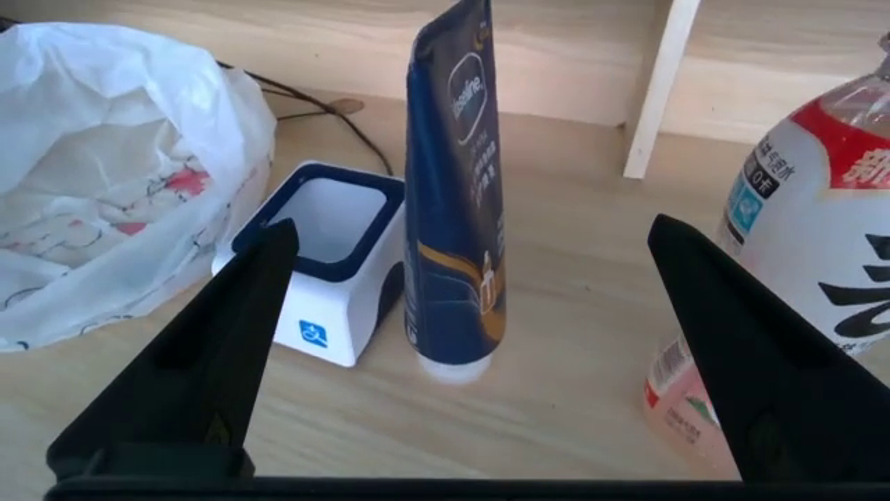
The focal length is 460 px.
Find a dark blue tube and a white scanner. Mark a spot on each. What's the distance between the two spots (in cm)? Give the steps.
Dark blue tube: pixel (451, 195), depth ≈ 16.6 cm
White scanner: pixel (326, 258), depth ≈ 26.5 cm
Gap across the image ≈ 7.3 cm
Depth gap = 26.5 - 16.6 = 9.9 cm
Total distance = √(gap across the image² + depth gap²) = √(7.3² + 9.9²) = 12.3 cm
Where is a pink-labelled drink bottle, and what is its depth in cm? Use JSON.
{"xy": [819, 279], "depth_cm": 14.0}
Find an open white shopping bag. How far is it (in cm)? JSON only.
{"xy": [111, 181], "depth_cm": 44.7}
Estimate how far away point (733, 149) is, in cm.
44.8
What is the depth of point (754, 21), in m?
0.390
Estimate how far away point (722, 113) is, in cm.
44.9
